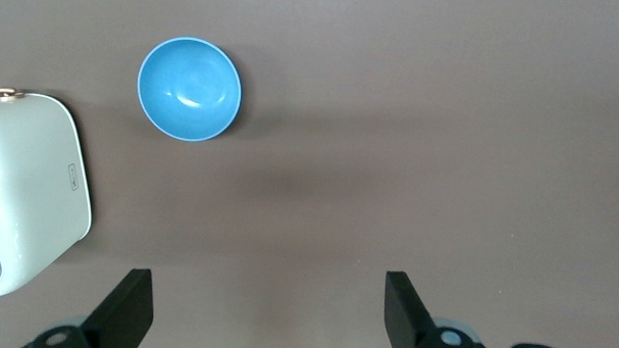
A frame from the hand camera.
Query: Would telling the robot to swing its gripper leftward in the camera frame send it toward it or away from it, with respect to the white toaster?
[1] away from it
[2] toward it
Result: [2] toward it
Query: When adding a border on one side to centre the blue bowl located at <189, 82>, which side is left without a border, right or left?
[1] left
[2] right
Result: [2] right
